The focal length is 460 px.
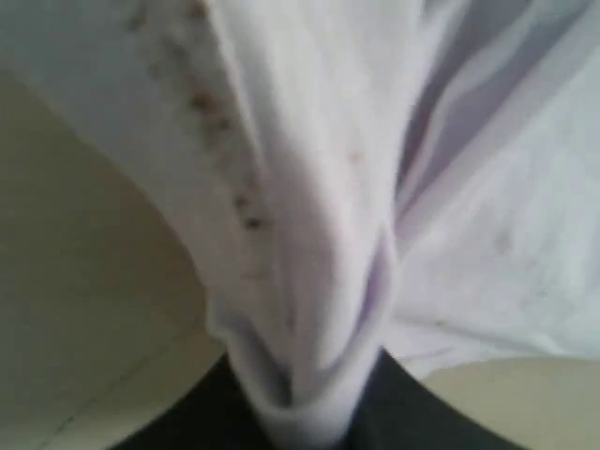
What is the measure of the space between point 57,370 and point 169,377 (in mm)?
32

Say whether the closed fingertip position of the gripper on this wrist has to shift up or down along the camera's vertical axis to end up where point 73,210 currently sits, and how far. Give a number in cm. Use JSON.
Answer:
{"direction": "up", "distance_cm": 3.0}

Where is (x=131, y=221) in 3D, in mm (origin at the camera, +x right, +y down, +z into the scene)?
(-46, 5, 129)

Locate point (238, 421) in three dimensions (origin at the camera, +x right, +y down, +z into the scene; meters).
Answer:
(-0.008, 0.030, 0.065)

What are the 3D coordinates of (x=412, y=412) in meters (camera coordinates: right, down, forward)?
(0.016, 0.030, 0.066)

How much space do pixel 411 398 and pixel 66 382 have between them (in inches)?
4.23

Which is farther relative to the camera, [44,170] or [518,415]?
[518,415]

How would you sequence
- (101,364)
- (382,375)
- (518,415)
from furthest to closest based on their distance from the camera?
(518,415)
(101,364)
(382,375)

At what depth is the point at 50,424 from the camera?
136 mm

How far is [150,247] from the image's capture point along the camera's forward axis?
0.438 ft

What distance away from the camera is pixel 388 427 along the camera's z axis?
6.2cm

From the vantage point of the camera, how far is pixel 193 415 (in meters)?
0.066

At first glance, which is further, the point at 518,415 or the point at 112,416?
the point at 518,415

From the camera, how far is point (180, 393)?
0.484ft

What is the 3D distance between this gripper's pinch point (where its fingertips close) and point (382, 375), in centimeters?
4.3

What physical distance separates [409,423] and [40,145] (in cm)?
10.2

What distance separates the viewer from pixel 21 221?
11.5 cm

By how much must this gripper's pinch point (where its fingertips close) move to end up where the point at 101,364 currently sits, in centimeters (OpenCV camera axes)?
(-6.0, 1.5, 1.8)

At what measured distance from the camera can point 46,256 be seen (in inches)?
4.74

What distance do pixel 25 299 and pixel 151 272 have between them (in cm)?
3.2

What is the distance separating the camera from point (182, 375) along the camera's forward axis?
0.482 feet

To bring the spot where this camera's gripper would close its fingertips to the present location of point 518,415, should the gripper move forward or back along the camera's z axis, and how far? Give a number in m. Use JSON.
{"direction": "forward", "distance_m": 0.124}

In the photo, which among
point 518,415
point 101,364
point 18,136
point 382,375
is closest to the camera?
point 382,375

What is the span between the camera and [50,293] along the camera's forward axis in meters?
0.124

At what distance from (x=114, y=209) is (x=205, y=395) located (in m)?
0.070

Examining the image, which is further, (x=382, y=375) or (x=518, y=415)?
(x=518, y=415)
